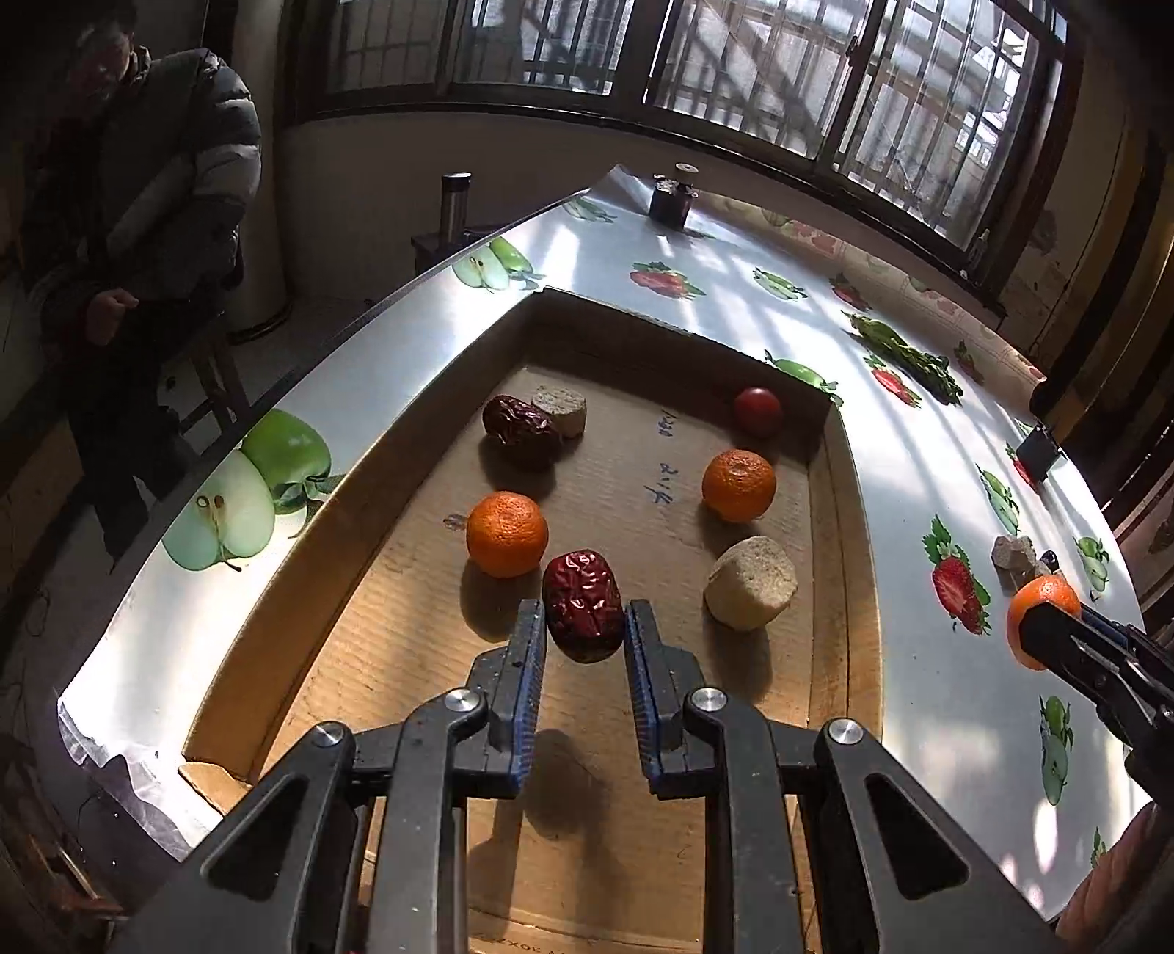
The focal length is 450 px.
Planning a pinch grasp: is the dark date at column 519, row 428 narrower than the 0.011 m finger gap? Reply YES or NO. Answer: NO.
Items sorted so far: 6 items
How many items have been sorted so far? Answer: 6 items
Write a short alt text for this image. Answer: Gripper jaws above an open cardboard box of fruit on a patterned table.
Give me the depth of the small red fruit at column 757, row 410. Measure in metres. Answer: 0.245 m.
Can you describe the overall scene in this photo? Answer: A table with a shiny, fruit-patterned cover stands in a sunlit room with barred windows. On it is a shallow cardboard box holding fruit and some pale chunks, with gripper jaws reaching in from the foreground. A person in a puffy jacket is in the shadows on the left.
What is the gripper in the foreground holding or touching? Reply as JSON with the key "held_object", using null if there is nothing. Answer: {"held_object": "wrinkled dark red date"}
